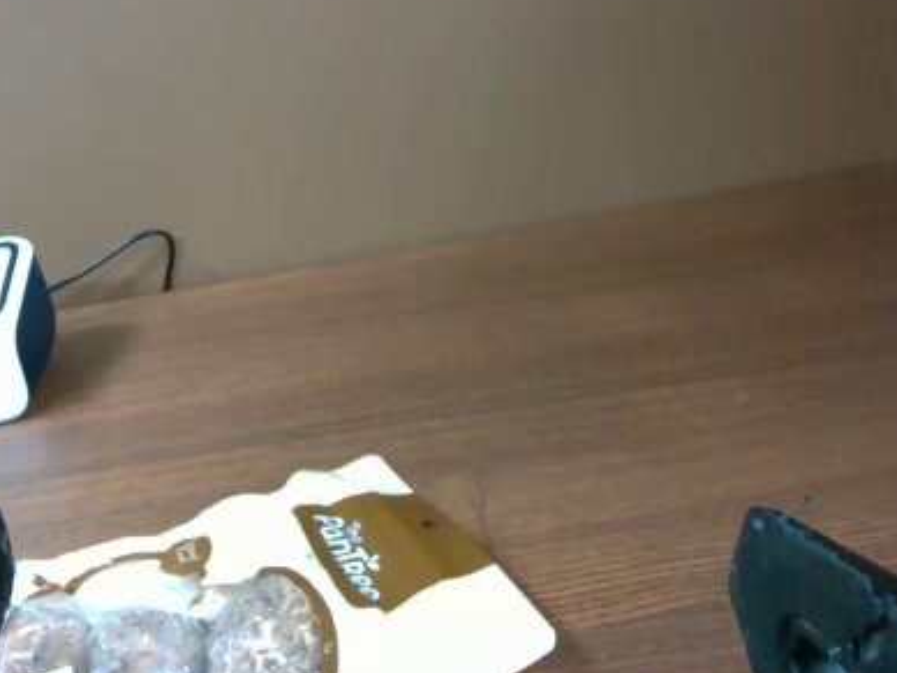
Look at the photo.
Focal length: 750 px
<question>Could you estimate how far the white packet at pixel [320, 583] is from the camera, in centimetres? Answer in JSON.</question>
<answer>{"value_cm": 29.2}</answer>
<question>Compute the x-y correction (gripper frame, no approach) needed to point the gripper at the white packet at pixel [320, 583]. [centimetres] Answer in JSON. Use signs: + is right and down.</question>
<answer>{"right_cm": -2.1, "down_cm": 16.3}</answer>
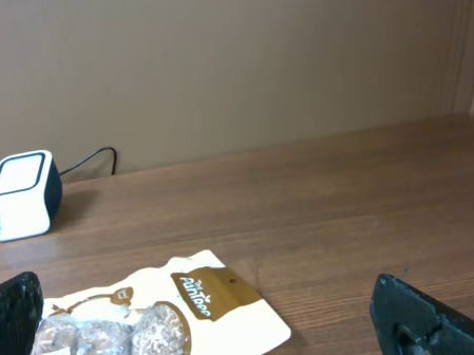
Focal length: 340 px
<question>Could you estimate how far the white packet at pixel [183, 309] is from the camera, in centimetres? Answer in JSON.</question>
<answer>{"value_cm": 29.1}</answer>
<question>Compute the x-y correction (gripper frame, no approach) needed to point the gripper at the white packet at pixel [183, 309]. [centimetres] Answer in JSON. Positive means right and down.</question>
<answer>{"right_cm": -2.1, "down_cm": 16.2}</answer>
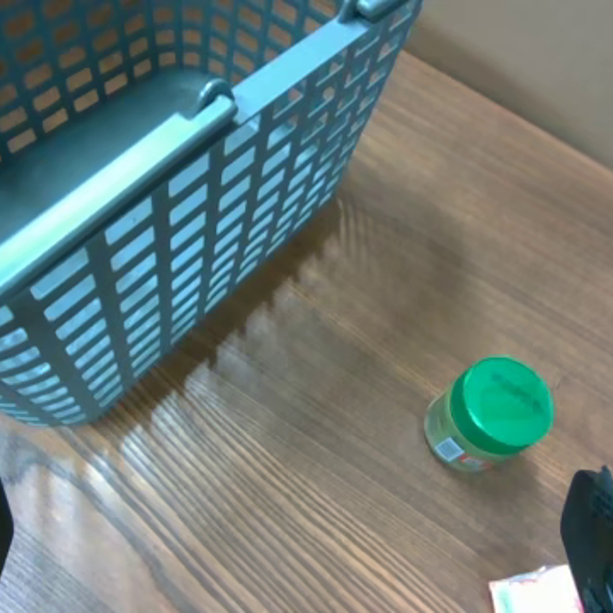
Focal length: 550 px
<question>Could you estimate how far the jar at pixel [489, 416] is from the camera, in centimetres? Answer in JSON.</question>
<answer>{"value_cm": 37.4}</answer>
